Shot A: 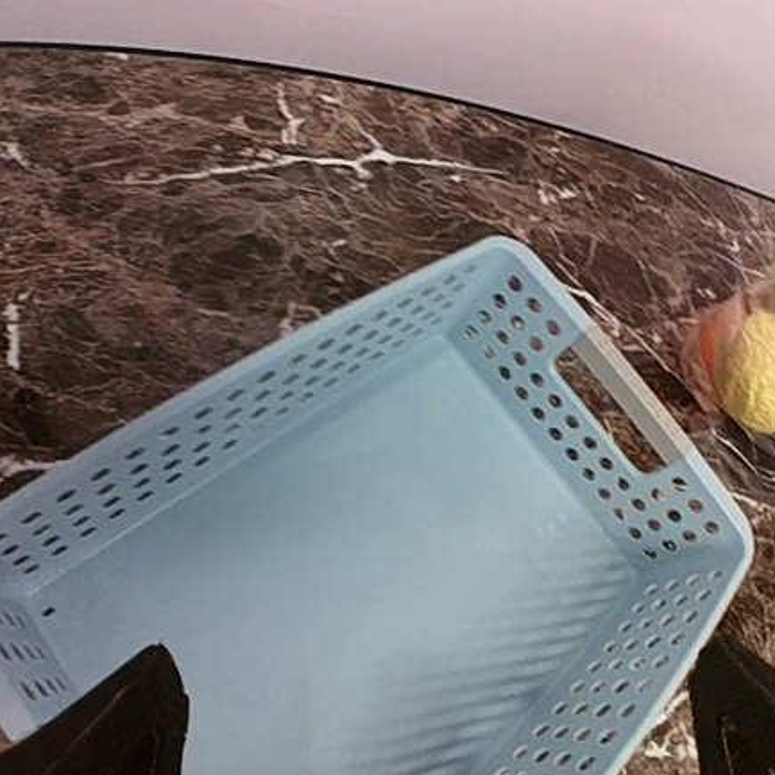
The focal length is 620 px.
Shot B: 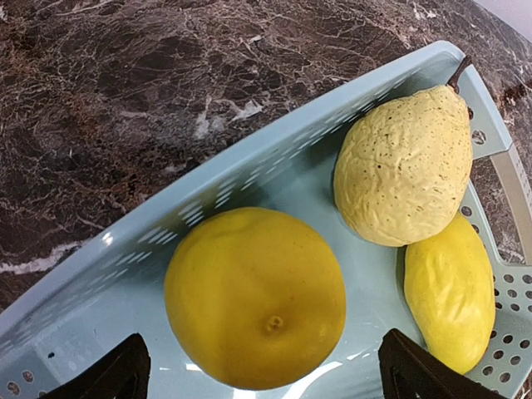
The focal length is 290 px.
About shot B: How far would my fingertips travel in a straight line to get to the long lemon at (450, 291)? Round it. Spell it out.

eleven centimetres

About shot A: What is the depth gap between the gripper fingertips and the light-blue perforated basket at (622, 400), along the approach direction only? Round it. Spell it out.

twenty centimetres

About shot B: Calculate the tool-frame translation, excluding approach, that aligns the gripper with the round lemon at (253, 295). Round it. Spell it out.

left: zero centimetres and up: two centimetres

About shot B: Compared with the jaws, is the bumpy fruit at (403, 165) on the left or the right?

right

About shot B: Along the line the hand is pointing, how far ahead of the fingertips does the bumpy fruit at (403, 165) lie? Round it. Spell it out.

four centimetres

